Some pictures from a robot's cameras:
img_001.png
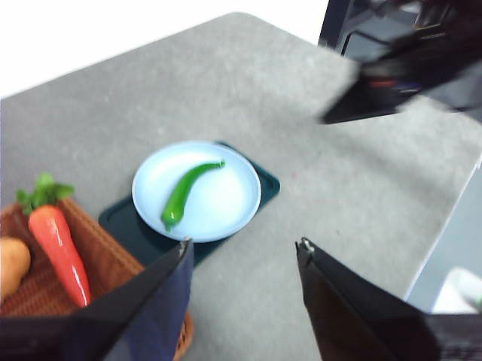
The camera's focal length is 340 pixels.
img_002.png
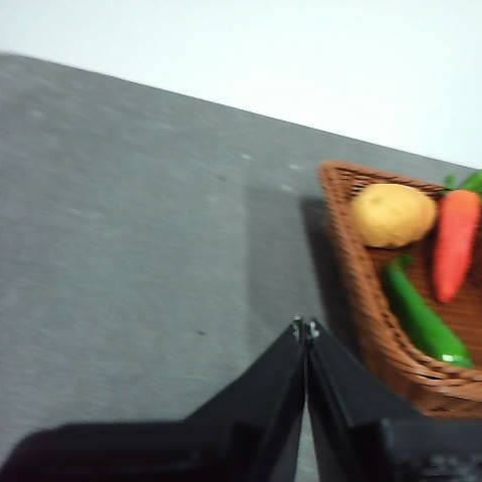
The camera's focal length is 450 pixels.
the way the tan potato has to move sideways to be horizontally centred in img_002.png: left.
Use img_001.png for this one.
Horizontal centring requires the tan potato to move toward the right.
